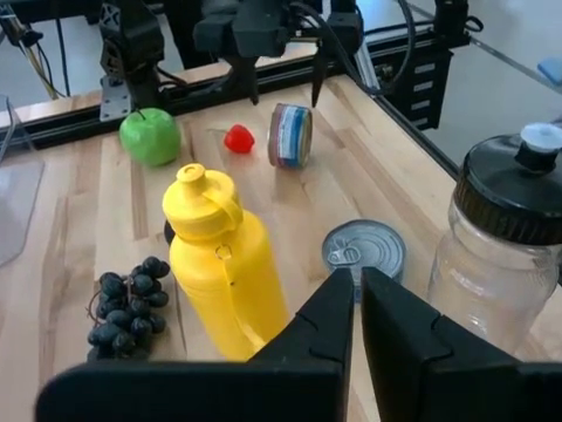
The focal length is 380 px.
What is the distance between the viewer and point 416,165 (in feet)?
1.658

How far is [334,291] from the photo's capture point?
0.086 m

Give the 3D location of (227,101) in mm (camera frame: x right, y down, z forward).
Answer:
(-93, -197, 696)

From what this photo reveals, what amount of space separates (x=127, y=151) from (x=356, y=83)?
0.407 metres

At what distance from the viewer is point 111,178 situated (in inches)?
22.78

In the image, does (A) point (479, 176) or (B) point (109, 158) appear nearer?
(A) point (479, 176)

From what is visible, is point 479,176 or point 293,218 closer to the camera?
point 479,176

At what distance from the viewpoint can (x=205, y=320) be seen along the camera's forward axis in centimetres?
30.7

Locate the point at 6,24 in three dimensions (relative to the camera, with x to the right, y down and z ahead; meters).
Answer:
(-0.614, -0.421, 0.924)

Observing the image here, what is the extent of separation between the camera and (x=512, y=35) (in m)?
2.552

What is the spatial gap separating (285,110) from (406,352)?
45.5 centimetres

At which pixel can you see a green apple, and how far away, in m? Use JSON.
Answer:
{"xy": [150, 133], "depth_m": 0.543}

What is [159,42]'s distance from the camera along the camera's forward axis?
0.623 m

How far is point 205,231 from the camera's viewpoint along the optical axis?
0.238 meters

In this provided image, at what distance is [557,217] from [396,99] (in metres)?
0.681

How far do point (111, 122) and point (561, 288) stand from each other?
2.233ft

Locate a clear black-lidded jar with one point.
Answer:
[516,235]

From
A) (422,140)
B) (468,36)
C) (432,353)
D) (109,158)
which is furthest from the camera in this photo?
(468,36)

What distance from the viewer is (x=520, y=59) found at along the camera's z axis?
247.1 centimetres
